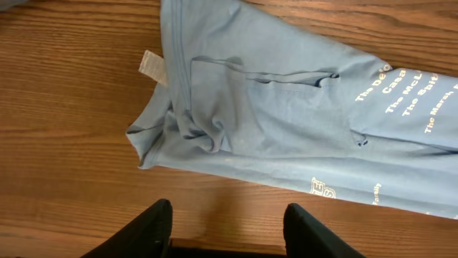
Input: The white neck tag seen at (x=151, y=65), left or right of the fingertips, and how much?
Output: left: 8.8 cm
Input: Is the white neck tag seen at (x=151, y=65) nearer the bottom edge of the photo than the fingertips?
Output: no
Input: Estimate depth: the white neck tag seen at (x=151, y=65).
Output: 25.9 cm
